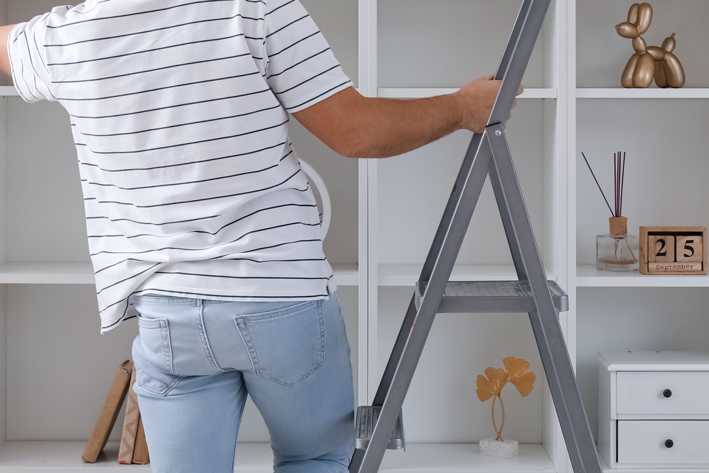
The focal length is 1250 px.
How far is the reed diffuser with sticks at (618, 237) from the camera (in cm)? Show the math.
Endpoints: (616, 151), (631, 271)
True size: about 27.3 cm
Size in pixels = sqrt((631 - 616)^2 + (271 - 151)^2) = 121 px
Depth = focal length * true size / size in pixels = 1250 * 27.3 / 121 = 282.0 cm
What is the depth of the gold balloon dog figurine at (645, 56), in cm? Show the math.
Endpoints: (644, 2), (644, 88)
True size: about 19.4 cm
Size in pixels = 88 - 2 = 86 px
Depth = focal length * true size / size in pixels = 1250 * 19.4 / 86 = 282.0 cm
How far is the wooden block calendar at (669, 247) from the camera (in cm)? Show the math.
Endpoints: (639, 249), (707, 249)
True size: about 14.9 cm
Size in pixels = 707 - 639 = 68 px
Depth = focal length * true size / size in pixels = 1250 * 14.9 / 68 = 273.9 cm
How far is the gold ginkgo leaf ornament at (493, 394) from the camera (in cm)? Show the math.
Endpoints: (534, 373), (494, 437)
True size: about 17.0 cm
Size in pixels = sqrt((534 - 494)^2 + (437 - 373)^2) = 75 px
Depth = focal length * true size / size in pixels = 1250 * 17.0 / 75 = 283.3 cm
